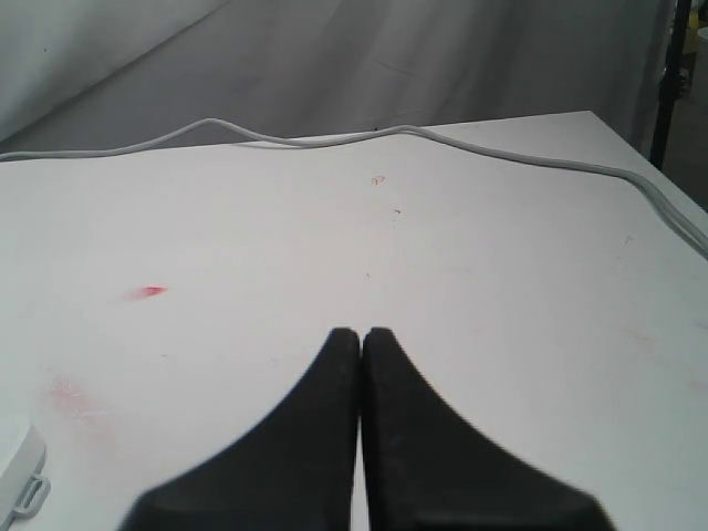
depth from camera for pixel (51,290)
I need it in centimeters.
44.7 centimeters
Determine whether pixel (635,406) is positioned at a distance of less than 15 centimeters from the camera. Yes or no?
no
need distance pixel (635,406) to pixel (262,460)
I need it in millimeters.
314 millimeters
